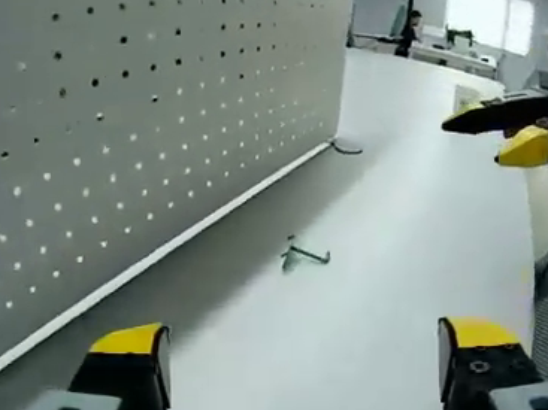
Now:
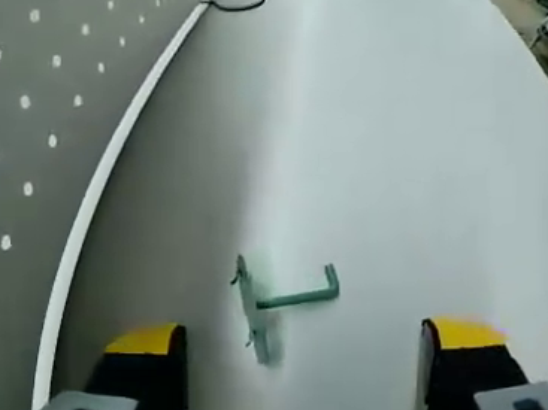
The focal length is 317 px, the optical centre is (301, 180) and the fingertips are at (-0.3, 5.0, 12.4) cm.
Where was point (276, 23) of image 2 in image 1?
[363, 164]
